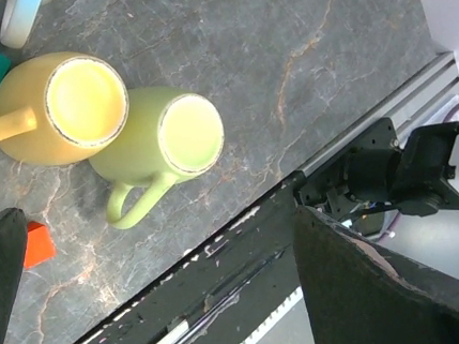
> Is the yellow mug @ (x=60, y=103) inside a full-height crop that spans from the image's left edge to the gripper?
yes
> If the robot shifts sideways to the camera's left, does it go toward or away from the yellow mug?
toward
